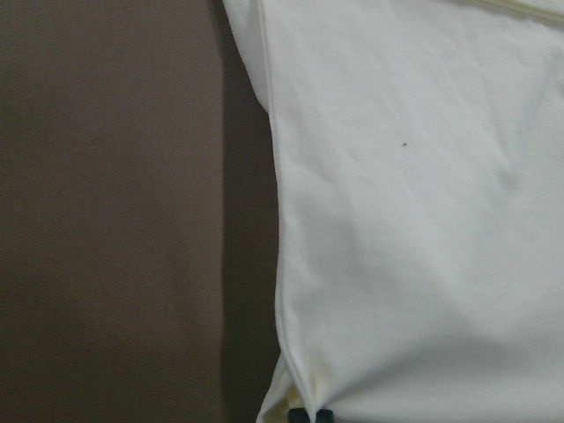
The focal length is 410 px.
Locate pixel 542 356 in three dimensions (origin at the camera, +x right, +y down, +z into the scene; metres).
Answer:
(0.125, 0.068, 0.195)

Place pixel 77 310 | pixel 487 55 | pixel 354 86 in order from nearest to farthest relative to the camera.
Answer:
pixel 77 310 < pixel 354 86 < pixel 487 55

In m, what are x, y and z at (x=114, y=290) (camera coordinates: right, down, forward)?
(-0.068, 0.031, 0.166)

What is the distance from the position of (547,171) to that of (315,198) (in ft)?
0.456

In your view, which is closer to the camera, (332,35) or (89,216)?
(89,216)

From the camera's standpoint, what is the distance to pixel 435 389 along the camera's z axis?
0.585ft

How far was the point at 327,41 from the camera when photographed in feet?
0.704

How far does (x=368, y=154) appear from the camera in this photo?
20.3 cm

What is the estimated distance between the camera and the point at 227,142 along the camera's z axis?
191 millimetres

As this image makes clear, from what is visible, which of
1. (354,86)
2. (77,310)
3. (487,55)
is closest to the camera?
(77,310)

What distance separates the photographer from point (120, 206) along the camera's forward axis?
174mm

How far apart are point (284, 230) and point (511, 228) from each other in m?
0.123

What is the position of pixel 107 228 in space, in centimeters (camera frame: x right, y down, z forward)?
(-7.3, 0.6, 17.1)

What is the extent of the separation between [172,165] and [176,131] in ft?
0.053

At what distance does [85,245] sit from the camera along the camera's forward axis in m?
0.167

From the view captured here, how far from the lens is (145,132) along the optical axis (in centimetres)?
18.4

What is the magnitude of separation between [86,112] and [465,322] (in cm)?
19.4

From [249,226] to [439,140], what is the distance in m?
0.111

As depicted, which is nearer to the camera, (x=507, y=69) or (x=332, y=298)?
(x=332, y=298)

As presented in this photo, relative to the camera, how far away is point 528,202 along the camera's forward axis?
0.219m

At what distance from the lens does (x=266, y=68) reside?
19.9 cm

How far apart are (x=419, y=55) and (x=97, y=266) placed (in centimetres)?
19.5
